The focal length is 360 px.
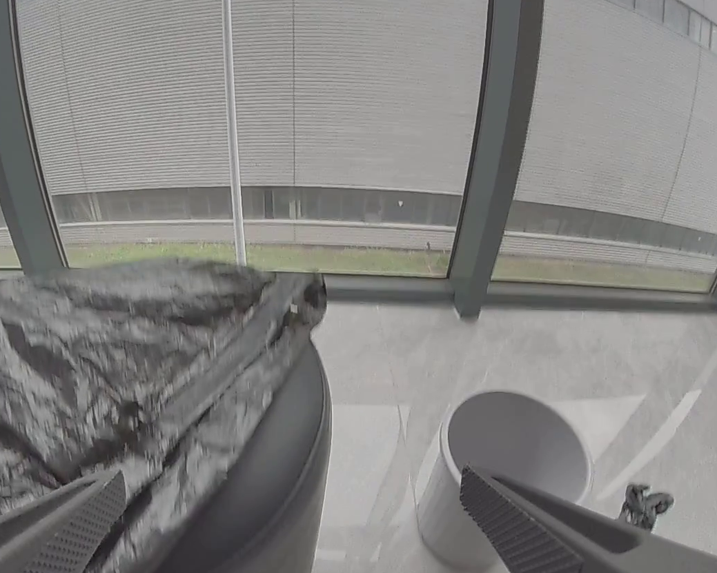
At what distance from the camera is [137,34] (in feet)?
2.387

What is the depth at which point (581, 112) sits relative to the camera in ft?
3.157

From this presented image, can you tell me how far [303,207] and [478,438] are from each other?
0.788 m

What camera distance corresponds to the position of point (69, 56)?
70.9 centimetres

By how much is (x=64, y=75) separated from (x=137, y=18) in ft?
0.947

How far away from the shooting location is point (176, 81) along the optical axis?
81.6 centimetres

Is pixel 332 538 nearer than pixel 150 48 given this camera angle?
Yes

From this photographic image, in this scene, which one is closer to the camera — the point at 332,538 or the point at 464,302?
the point at 332,538

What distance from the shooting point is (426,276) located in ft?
4.065

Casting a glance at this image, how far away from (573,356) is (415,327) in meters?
0.496

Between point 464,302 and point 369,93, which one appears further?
point 464,302

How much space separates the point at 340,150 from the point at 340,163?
38mm

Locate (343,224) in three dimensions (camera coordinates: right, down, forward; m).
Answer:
(-0.045, -0.192, 1.108)

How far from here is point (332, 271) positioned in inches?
47.09

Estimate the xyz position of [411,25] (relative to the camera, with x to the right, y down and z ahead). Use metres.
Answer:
(0.163, -0.678, 0.824)

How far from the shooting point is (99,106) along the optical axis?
0.804 meters

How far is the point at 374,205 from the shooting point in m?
1.088

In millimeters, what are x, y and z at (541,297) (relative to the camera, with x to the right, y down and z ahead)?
(649, 36, 1231)

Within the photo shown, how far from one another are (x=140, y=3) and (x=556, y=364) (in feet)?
4.992

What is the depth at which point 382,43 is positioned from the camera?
33.20 inches

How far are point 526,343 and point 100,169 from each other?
4.653 ft
